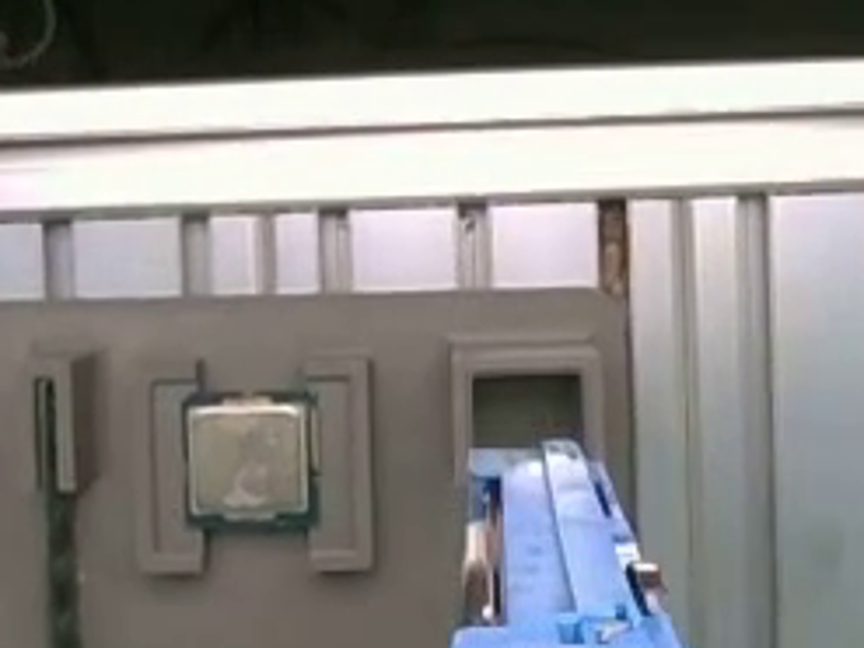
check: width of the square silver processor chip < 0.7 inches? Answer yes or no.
No
